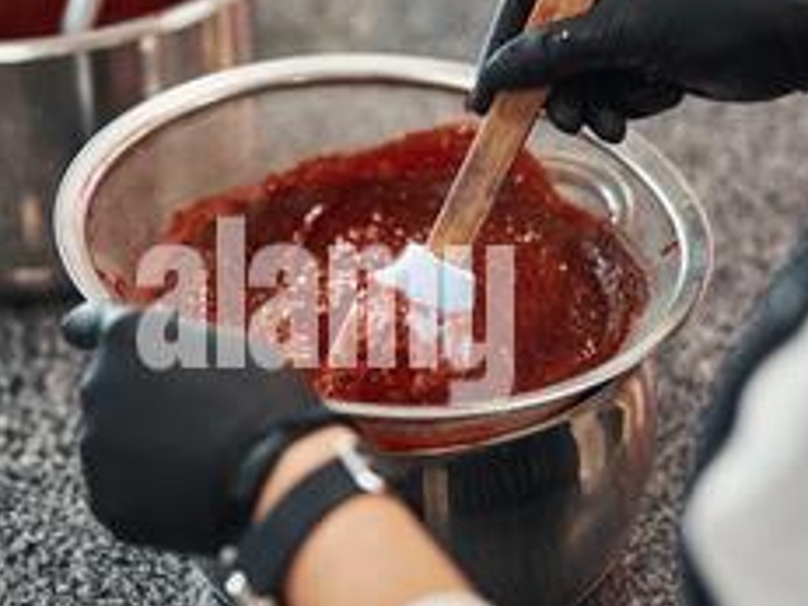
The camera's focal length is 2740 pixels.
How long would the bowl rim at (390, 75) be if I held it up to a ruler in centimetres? 25.7cm
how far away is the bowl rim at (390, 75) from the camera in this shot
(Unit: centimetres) 120.1cm
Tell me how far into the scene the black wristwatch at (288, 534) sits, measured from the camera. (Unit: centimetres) 90.9cm
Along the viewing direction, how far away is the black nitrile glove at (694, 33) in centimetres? 109.1cm
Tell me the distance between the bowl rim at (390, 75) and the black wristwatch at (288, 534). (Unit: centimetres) 34.6cm
